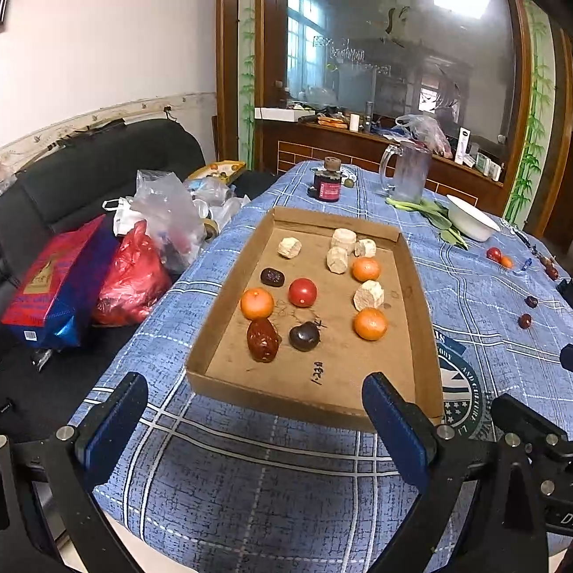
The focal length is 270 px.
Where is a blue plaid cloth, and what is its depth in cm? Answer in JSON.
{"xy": [221, 486], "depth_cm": 14.8}
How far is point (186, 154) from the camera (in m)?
1.169
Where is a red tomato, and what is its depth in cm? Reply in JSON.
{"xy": [302, 291], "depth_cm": 27.1}
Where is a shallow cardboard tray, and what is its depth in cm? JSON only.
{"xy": [290, 386], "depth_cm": 21.8}
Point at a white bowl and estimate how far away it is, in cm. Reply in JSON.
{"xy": [471, 221], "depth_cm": 41.0}
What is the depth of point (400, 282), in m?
0.322
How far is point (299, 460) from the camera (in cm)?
17.1
